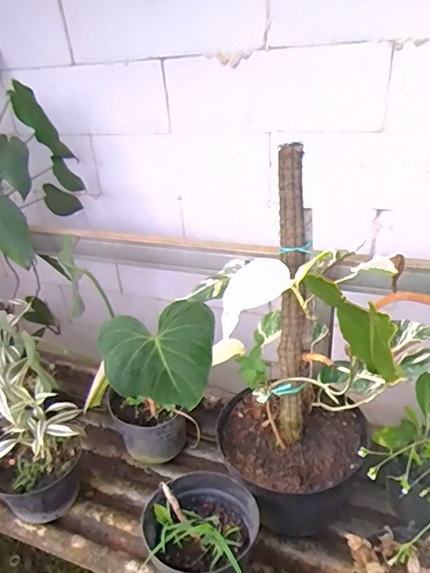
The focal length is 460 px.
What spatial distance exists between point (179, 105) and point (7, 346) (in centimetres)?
85.5

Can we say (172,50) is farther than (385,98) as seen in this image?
Yes

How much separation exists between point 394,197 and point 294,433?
0.77m

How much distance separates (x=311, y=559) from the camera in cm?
81.5

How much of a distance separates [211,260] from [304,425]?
1.467ft

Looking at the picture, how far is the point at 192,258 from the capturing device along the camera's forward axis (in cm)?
113.3

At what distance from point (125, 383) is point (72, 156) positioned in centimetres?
103.1

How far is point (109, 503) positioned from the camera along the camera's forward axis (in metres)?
0.97

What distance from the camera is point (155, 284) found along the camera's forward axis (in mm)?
1872

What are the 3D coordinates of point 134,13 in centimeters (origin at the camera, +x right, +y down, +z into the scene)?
(-21.9, -73.4, 129.2)

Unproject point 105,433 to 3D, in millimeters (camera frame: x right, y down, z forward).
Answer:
(-271, 367, 1118)

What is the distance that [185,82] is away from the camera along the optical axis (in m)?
1.34

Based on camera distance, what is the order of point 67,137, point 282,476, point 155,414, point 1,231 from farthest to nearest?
point 67,137 → point 1,231 → point 155,414 → point 282,476

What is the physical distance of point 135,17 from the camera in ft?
4.25

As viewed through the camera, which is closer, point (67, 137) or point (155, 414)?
point (155, 414)

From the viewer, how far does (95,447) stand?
1.07 meters

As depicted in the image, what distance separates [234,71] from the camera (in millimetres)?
1287

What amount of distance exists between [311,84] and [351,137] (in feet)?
0.56

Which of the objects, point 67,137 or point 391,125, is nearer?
point 391,125

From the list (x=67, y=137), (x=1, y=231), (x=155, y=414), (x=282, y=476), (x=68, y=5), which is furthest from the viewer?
(x=67, y=137)

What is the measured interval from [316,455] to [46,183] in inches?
47.25

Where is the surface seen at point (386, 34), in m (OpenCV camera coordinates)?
(0.401, -0.589, 1.139)

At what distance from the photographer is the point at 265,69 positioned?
1.27 m
